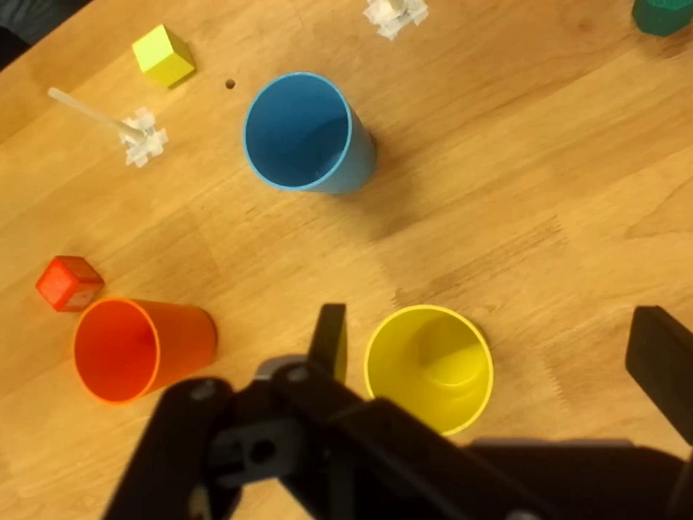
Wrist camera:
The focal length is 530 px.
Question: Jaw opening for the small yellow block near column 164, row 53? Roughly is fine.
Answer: 4 centimeters

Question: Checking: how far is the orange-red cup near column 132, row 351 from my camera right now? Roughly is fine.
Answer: 43 centimeters

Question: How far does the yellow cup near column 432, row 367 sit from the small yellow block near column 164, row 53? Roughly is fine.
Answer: 34 centimeters

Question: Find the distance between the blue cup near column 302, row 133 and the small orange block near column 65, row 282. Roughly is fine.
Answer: 25 centimeters

